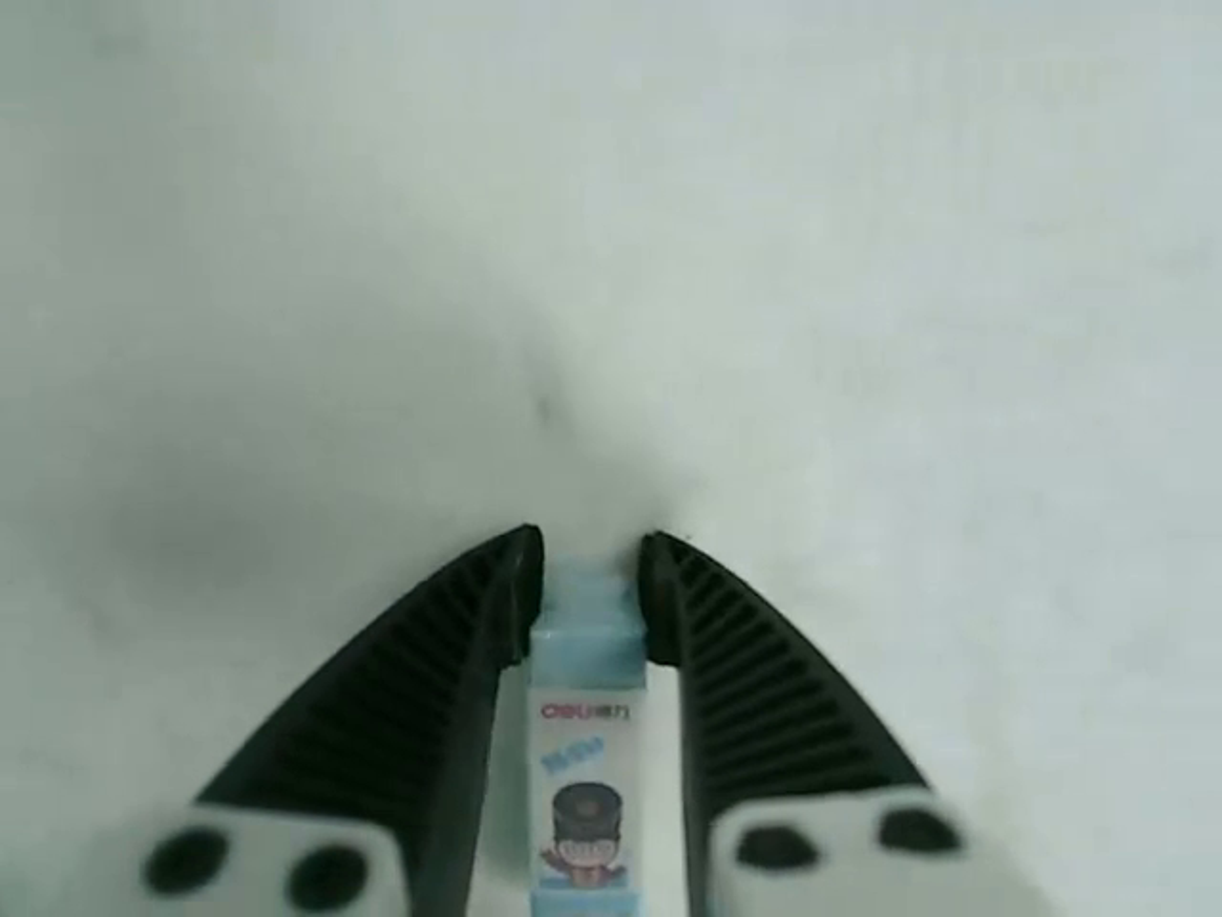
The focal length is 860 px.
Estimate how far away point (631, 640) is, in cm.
13.3
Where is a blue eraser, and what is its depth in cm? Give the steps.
Pixel: (587, 747)
Edge pixels: (528, 738), (642, 742)
Size in the image = sqrt((642 - 528)^2 + (742 - 738)^2) = 114 px
True size: about 1.8 cm
Depth = focal length * true size / size in the image = 860 * 1.8 / 114 = 13.6 cm
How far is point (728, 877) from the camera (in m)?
0.08
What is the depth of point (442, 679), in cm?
10.4
